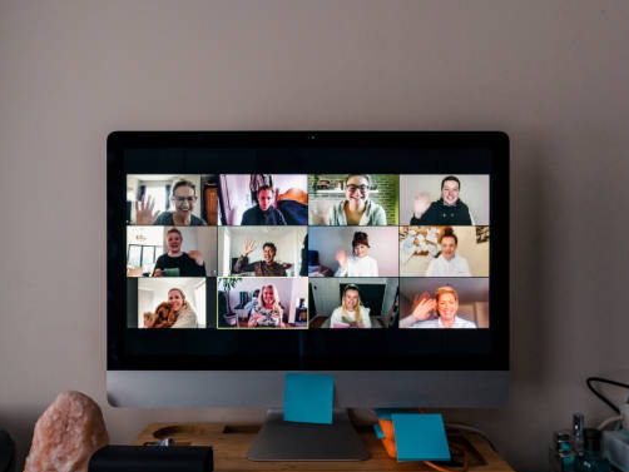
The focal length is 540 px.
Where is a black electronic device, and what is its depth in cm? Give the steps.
Location: (150, 467)
Edge pixels: (88, 468), (212, 466)
Size in the image = √((212 - 88)² + (468 - 466)²) = 124 px
Physical size ≈ 16.9 cm
Depth = focal length × physical size / size in the image = 540 × 16.9 / 124 = 73.6 cm
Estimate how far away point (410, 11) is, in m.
1.027
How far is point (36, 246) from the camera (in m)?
1.034
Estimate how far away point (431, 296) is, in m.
0.889
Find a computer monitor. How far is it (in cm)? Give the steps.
Location: (306, 267)
Edge pixels: (110, 267), (505, 267)
Size in the image = 505 - 110 = 395 px
Physical size ≈ 64.5 cm
Depth = focal length × physical size / size in the image = 540 × 64.5 / 395 = 88.2 cm
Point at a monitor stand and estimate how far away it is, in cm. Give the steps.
Location: (307, 440)
Edge pixels: (254, 440), (361, 441)
Size in the image = √((361 - 254)² + (441 - 440)²) = 107 px
Physical size ≈ 17.0 cm
Depth = focal length × physical size / size in the image = 540 × 17.0 / 107 = 85.8 cm
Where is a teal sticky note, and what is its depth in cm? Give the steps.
Location: (420, 437)
Edge pixels: (391, 418), (449, 452)
Size in the image = √((449 - 391)² + (452 - 418)²) = 67 px
Physical size ≈ 10.0 cm
Depth = focal length × physical size / size in the image = 540 × 10.0 / 67 = 80.6 cm
